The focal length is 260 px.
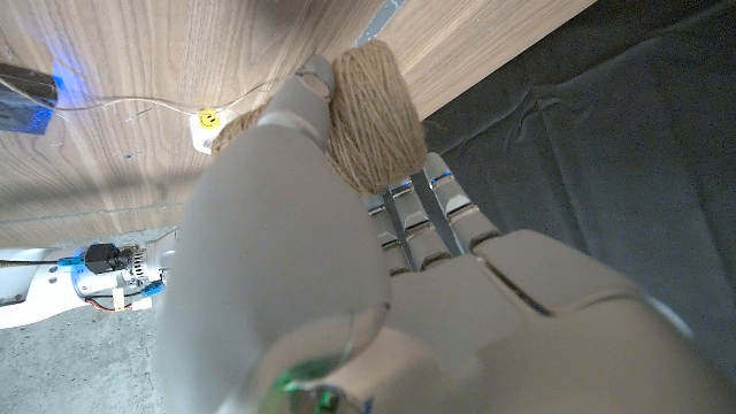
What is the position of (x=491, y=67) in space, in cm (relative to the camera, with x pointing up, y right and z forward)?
(21.6, 20.8, 41.1)

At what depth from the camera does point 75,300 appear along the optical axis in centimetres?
32.5

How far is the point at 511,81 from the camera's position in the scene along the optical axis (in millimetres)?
410

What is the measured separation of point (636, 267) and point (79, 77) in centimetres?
62.2

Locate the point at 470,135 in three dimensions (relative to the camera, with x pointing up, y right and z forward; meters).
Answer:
(0.130, 0.196, 0.462)

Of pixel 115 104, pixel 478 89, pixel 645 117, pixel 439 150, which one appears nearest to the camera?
pixel 115 104

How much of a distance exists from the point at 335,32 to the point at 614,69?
13.77 inches

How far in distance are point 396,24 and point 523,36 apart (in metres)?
0.211

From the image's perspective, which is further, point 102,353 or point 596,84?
point 102,353

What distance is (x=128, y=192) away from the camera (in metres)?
0.473

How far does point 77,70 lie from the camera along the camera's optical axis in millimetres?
221

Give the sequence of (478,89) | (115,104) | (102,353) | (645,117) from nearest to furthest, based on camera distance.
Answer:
(115,104) → (645,117) → (478,89) → (102,353)

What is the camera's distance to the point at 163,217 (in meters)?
0.675

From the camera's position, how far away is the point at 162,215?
0.654m

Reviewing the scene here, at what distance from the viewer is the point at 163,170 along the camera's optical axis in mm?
431

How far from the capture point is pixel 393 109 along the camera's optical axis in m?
0.106

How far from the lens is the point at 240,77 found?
0.929 ft

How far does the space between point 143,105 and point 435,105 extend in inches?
17.31

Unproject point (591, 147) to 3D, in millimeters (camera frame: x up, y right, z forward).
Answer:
(80, 303, 338)

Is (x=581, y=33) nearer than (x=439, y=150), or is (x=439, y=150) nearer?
(x=581, y=33)

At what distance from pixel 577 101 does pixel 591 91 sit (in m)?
0.016

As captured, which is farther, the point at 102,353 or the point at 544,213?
the point at 102,353

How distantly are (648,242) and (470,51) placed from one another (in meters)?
0.310
